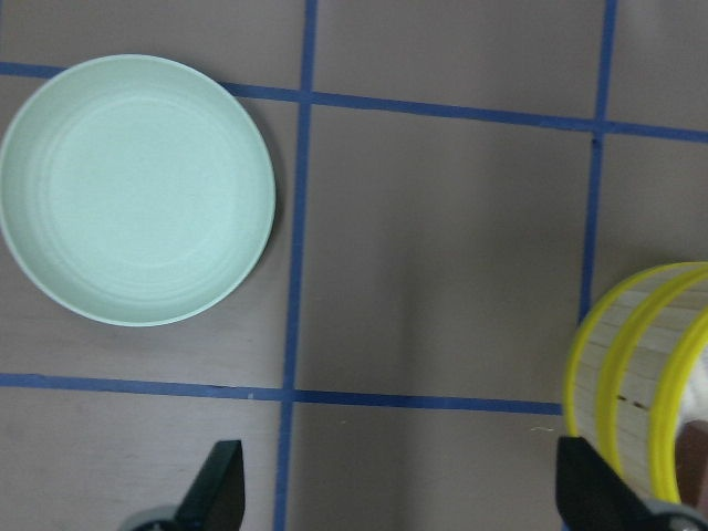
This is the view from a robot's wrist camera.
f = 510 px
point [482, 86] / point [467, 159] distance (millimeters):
62
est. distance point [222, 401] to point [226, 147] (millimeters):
203
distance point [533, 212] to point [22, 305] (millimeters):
418
